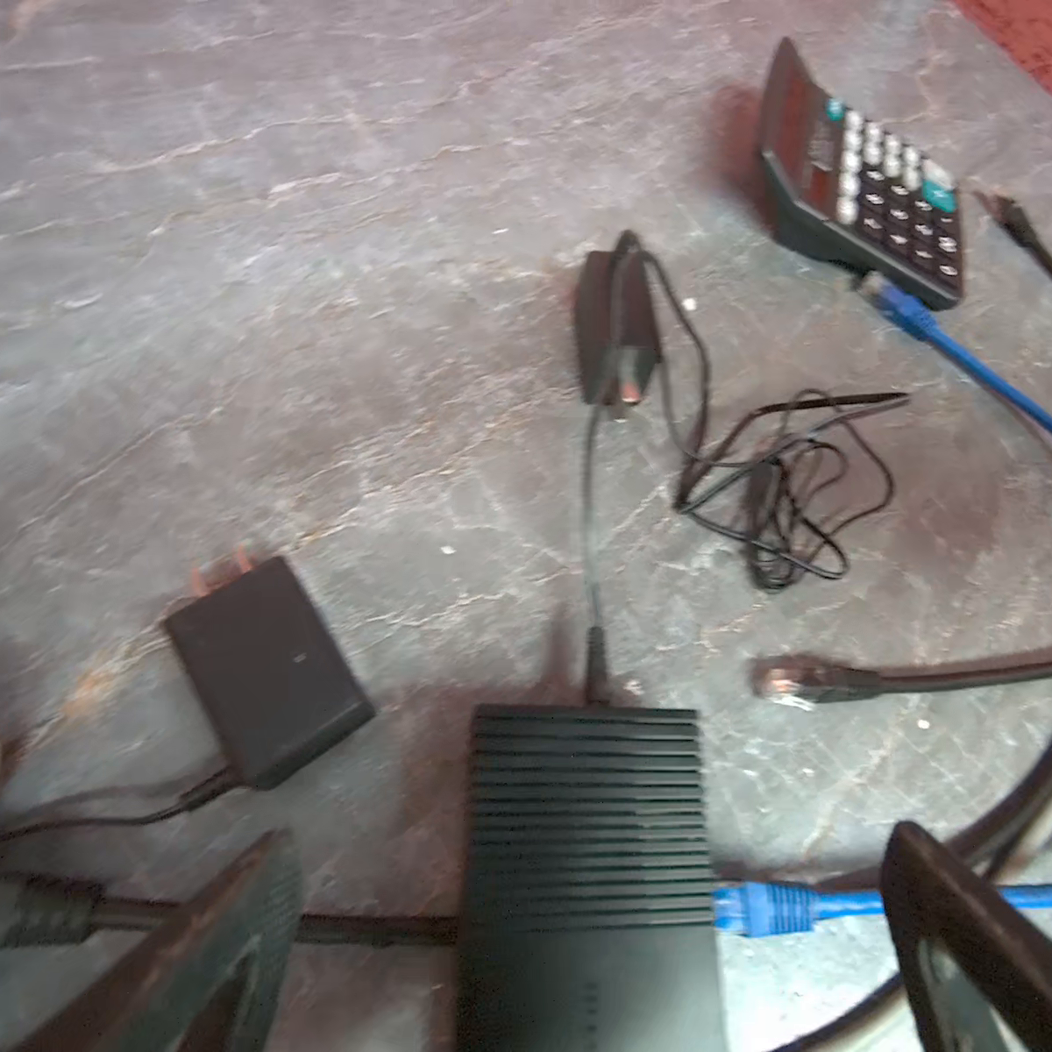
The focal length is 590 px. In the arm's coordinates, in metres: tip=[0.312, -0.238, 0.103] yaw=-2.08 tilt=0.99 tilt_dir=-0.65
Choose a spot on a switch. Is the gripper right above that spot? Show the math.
Switch: pixel (589, 847)
Spot straight below the gripper: (533, 870)
Gap right in the image ≈ 0.015 m
Gap up in the image ≈ 0.005 m
Image right, in the arm's axes = (cos(yaw), sin(yaw)) = (cos(-2.08), sin(-2.08)) = (-0.487, -0.873)
Image up, in the arm's axes = (-sin(yaw), cos(yaw)) = (0.873, -0.487)
Move = gap right × image right + gap up × image up = 0.015 × (-0.487, -0.873) + 0.005 × (0.873, -0.487) = (-0.003, -0.016) m
New position = tip + move = (0.312, -0.238) + (-0.003, -0.016) = (0.309, -0.254) m
Length of the move = √((-0.003)² + (-0.016)²) = 0.016 m
Lined up (within 0.02 m)? 0.016 < 0.02, so yes
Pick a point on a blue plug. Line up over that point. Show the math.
Blue plug: pixel (762, 908)
Spot straight below the gripper: (533, 870)
Gap right in the image ≈ 0.066 m
Gap up in the image ≈ -0.010 m
Image right, in the arm's axes = (cos(yaw), sin(yaw)) = (cos(-2.08), sin(-2.08)) = (-0.487, -0.873)
Image up, in the arm's axes = (-sin(yaw), cos(yaw)) = (0.873, -0.487)
Move = gap right × image right + gap up × image up = 0.066 × (-0.487, -0.873) + (-0.010) × (0.873, -0.487) = (-0.041, -0.053) m
New position = tip + move = (0.312, -0.238) + (-0.041, -0.053) = (0.271, -0.291) m
Length of the move = √((-0.041)² + (-0.053)²) = 0.067 m
Already lined up (within 0.02 m)? 0.067 ≥ 0.02, so no
